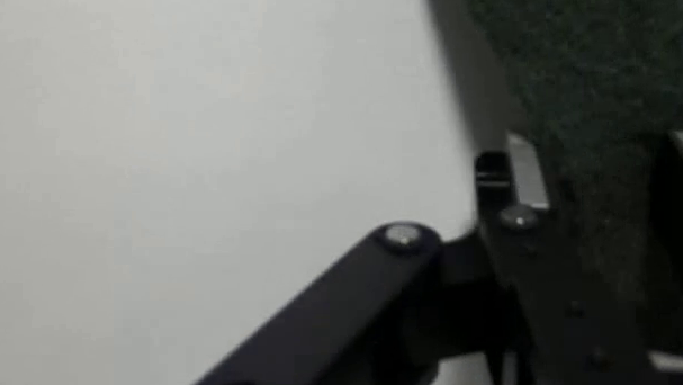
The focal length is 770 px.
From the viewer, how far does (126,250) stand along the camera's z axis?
0.526 ft

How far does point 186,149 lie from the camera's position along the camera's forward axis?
16.1 cm

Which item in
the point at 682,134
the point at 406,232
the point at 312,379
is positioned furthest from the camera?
the point at 682,134

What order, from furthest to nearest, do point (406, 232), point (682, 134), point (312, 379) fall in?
1. point (682, 134)
2. point (406, 232)
3. point (312, 379)

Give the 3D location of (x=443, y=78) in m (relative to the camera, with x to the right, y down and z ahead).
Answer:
(0.023, -0.026, 0.169)

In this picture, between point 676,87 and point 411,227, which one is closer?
point 411,227

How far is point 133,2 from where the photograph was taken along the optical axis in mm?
158

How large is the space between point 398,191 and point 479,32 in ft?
0.133

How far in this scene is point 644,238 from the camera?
0.161m

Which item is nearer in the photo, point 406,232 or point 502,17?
point 406,232

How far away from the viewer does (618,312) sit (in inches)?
3.75

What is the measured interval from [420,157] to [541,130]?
27mm

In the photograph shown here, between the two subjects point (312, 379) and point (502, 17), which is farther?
point (502, 17)

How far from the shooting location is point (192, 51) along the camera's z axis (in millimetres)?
160

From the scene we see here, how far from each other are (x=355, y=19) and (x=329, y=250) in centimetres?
5.0

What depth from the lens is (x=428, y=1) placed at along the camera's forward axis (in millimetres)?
168

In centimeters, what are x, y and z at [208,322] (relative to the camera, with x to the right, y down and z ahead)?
(-2.6, 2.6, 16.3)

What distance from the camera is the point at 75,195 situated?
158mm

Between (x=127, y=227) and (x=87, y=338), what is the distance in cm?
2.2

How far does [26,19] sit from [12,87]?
13 millimetres

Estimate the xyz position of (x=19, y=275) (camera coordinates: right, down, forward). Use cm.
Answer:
(-6.1, 1.5, 15.7)

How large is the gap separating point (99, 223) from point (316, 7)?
2.44 inches

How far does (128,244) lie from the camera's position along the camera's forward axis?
160mm
